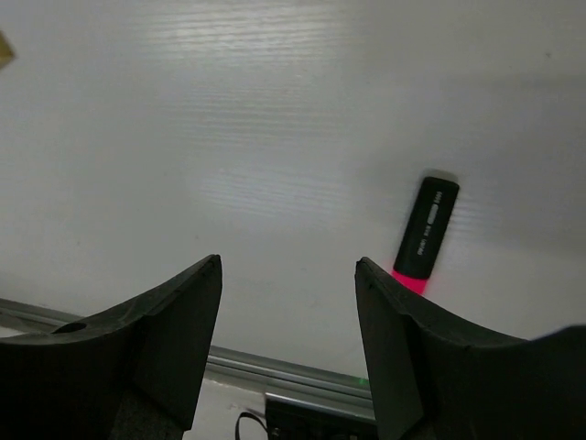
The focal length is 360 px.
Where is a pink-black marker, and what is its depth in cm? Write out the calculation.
Pixel: (426, 228)
Edge pixels: (406, 228), (441, 240)
Size in pixels = sqrt((441 - 406)**2 + (240 - 228)**2) = 37 px
Actual size ~ 2.5 cm
Depth = focal length * actual size / size in pixels = 360 * 2.5 / 37 = 24.3 cm
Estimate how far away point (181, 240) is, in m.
0.325
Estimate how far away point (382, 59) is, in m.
0.214
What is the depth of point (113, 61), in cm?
26.2
